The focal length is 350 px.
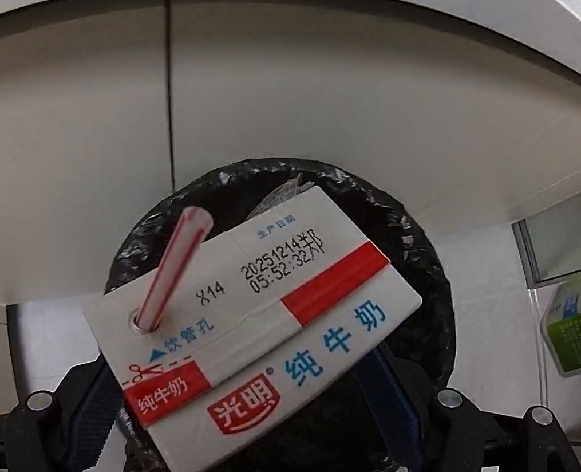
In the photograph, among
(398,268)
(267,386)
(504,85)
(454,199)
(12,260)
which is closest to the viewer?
(267,386)

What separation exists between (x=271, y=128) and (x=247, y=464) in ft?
0.835

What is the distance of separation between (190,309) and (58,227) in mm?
301

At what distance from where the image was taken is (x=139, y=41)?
4.96 inches

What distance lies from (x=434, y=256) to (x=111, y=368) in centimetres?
28.0

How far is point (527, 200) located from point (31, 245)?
0.981 meters

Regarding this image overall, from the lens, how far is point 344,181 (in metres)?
0.280

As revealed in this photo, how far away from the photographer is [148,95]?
0.534 ft

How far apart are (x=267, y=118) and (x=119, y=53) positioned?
0.345 ft

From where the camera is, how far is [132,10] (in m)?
0.108

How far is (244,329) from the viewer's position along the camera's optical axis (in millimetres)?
65

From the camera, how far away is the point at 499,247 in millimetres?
1185

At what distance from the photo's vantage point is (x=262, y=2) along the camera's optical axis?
4.90 inches

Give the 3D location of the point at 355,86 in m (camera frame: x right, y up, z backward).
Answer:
(0.042, 0.090, -0.200)

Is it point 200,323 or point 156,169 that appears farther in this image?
point 156,169

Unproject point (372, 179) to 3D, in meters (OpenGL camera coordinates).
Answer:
(0.086, 0.058, -0.358)

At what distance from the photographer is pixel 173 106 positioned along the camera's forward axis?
0.179 metres

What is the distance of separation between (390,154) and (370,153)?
0.022 metres

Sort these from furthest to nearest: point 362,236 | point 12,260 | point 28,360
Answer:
point 28,360, point 12,260, point 362,236

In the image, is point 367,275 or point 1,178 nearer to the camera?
point 367,275

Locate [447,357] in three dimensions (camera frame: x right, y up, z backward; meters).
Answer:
(0.138, -0.102, -0.269)

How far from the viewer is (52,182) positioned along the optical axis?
0.209m
